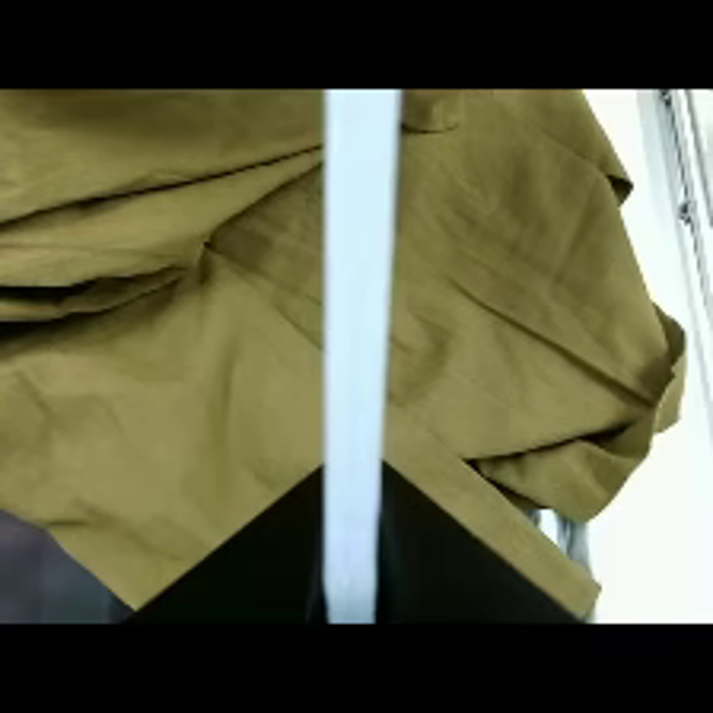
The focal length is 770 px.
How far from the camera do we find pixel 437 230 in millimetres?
357

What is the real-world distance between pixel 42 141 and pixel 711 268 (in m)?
0.31

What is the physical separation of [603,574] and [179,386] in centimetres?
20.3

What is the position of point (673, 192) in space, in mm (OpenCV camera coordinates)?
(174, -90, 391)

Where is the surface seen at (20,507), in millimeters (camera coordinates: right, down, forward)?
(-116, 52, 285)

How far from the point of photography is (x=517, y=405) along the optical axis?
334 mm

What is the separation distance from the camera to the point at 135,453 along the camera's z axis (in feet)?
0.94

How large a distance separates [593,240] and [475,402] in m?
0.10

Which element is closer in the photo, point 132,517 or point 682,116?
point 132,517

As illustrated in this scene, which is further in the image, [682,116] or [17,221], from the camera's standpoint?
[682,116]

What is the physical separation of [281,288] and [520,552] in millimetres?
155

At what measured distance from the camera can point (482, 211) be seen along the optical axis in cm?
36.1

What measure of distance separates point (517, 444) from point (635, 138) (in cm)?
18.3

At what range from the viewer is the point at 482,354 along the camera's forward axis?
0.34 m

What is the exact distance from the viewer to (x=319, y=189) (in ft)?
1.13

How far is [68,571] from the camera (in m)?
0.30

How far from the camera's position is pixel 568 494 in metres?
0.33

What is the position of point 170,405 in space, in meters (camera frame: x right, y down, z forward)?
(-0.062, 0.014, 0.293)

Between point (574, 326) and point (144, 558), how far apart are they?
21.3cm

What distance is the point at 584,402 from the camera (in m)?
0.34
